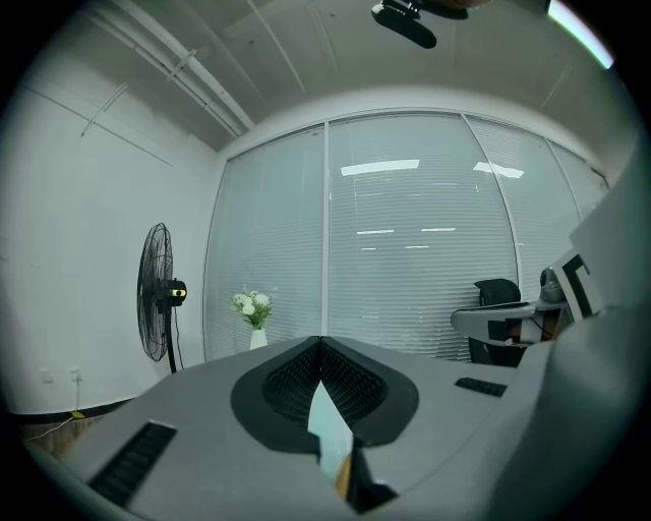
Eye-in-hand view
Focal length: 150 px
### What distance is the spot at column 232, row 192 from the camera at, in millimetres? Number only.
1206

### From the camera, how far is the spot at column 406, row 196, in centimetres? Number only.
76.8

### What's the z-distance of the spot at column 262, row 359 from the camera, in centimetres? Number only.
7.1

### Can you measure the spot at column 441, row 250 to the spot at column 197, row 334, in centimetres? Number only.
187.6

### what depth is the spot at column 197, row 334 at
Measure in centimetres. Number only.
103.8

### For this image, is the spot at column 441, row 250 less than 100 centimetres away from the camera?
yes

